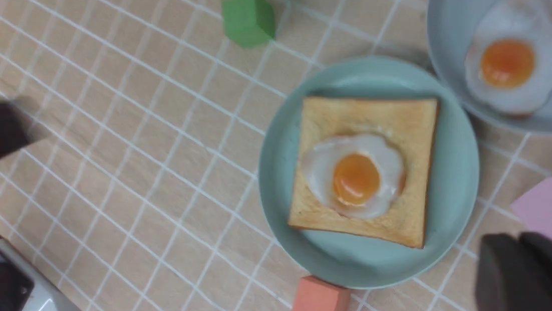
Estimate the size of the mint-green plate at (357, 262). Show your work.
Real span ~ 18.6 cm
Opposite edges: (340, 63), (398, 282)
Span in pixels = sqrt((398 - 340)**2 + (282 - 63)**2) = 227 px
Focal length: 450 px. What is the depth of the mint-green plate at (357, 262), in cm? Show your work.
Distance = focal length * real span / span in pixels = 450 * 18.6 / 227 = 36.9 cm
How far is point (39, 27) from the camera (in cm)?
56.0
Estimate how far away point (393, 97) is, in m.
0.384
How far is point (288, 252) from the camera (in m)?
0.385
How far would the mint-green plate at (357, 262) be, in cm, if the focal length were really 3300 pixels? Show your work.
Distance = focal length * real span / span in pixels = 3300 * 18.6 / 227 = 270.4 cm
